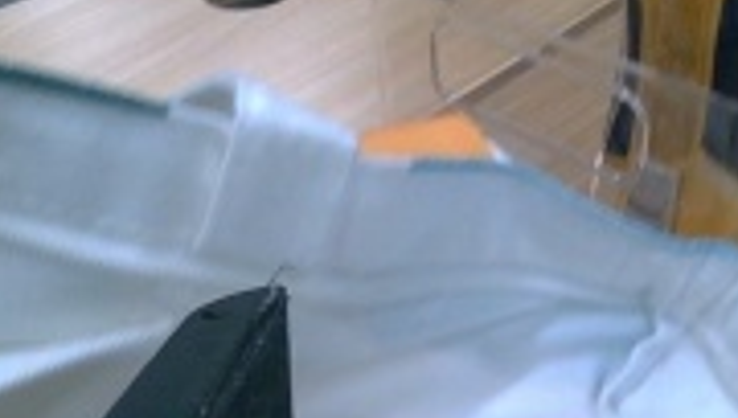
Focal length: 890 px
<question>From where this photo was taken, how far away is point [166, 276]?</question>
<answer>16.6 centimetres</answer>
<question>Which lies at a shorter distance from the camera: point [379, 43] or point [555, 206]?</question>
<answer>Point [555, 206]</answer>
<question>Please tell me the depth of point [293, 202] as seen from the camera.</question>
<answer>16.6 centimetres</answer>
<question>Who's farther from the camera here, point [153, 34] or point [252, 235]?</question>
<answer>Point [153, 34]</answer>
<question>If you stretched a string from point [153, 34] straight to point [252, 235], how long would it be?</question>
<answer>31.5 centimetres</answer>
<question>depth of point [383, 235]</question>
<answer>18.0 centimetres</answer>
